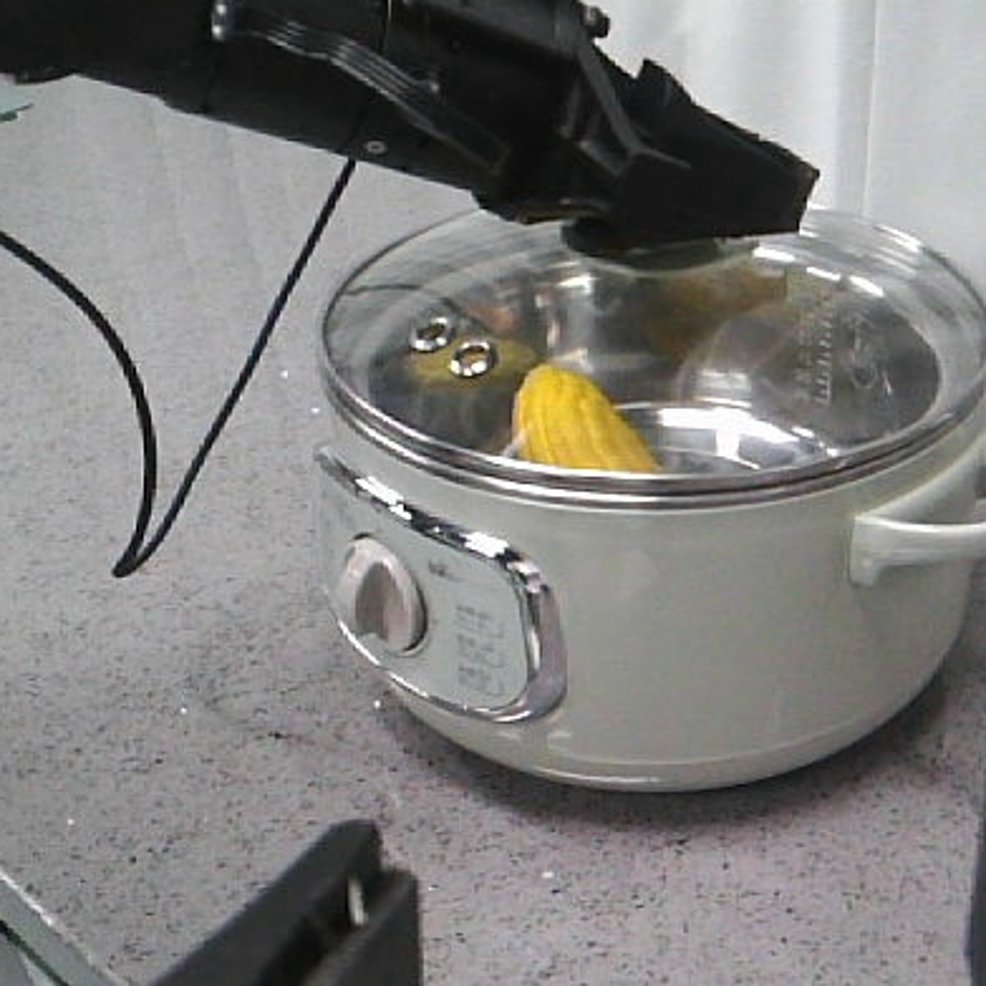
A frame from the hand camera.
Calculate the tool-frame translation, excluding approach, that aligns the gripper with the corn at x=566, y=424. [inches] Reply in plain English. The in-plane displacement from the gripper axis to the corn at x=566, y=424 amounts to 1.7 in to the left and 1.8 in down.
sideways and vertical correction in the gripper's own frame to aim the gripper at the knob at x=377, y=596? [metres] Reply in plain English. The alignment correction needed for the knob at x=377, y=596 in the tool frame is 0.096 m to the left and 0.078 m down.
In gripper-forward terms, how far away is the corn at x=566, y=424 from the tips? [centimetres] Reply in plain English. Projected onto the approach axis, the distance from the fingertips to the corn at x=566, y=424 comes to 36.4 cm.
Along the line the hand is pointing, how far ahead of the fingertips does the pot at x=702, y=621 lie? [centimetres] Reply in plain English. Moving straight along its axis, the tool tip reaches the level of the pot at x=702, y=621 after 24.5 cm.
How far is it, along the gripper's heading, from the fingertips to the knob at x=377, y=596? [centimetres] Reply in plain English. The knob at x=377, y=596 lies ahead of the gripper tips, along the gripper axis, by 26.7 cm.
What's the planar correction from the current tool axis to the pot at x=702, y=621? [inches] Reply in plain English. The in-plane displacement from the gripper axis to the pot at x=702, y=621 amounts to 0.3 in to the right and 3.0 in down.
